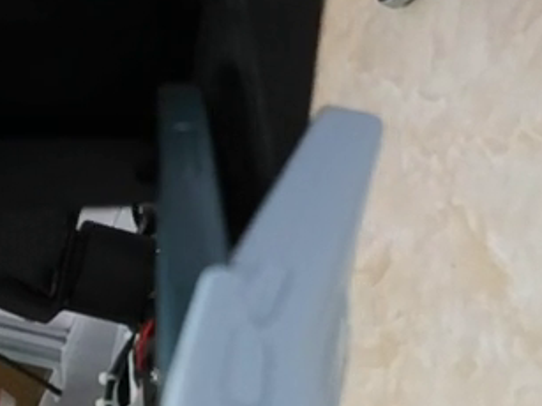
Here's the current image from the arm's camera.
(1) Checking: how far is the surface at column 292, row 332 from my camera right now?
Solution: ~83 millimetres
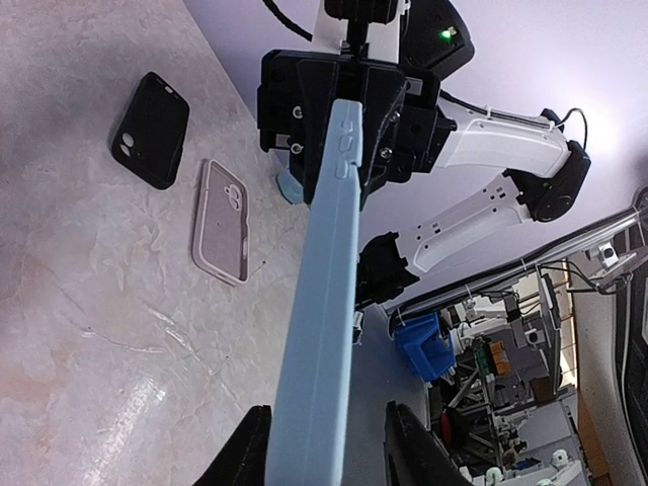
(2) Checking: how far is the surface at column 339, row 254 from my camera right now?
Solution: ~81 millimetres
